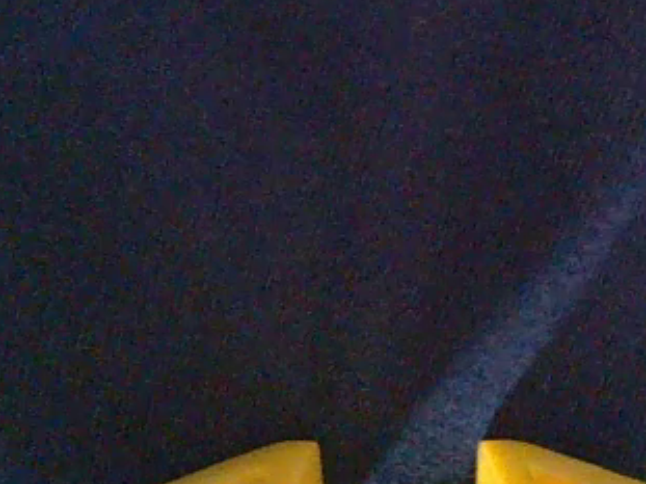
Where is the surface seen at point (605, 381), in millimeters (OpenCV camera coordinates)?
(36, 18, 103)

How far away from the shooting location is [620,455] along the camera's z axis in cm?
10.5

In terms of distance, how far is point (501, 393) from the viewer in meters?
0.103

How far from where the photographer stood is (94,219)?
98 mm

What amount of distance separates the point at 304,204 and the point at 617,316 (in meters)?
0.042

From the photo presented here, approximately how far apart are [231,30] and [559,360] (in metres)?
0.057

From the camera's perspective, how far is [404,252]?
100 millimetres

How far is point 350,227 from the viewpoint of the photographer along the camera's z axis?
3.95 inches

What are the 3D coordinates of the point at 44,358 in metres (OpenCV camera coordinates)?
(-0.032, 0.013, 0.098)

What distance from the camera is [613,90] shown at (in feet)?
0.315

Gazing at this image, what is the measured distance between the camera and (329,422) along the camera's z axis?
0.343 feet

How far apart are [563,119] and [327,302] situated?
3.7cm

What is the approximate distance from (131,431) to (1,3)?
0.052 m

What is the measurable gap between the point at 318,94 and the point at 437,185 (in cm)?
1.8

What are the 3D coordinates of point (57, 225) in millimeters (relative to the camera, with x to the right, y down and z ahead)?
(-29, -2, 94)

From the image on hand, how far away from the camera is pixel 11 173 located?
0.299 feet

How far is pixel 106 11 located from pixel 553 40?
0.052 metres

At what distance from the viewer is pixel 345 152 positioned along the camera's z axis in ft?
0.323
